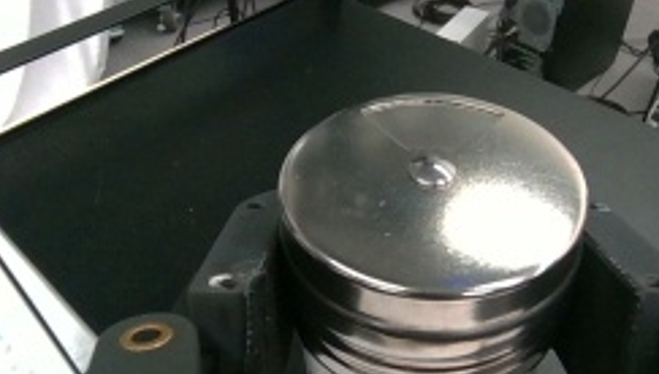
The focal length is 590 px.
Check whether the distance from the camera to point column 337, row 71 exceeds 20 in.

Nope.

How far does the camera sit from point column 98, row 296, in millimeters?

Somewhere near 184 mm.

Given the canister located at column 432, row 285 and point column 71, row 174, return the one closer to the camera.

The canister located at column 432, row 285 is nearer the lens.

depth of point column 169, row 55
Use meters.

Its depth is about 0.279 m.

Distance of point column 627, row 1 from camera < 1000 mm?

Nope.

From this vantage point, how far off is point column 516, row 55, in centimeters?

About 151.7 cm from the camera.

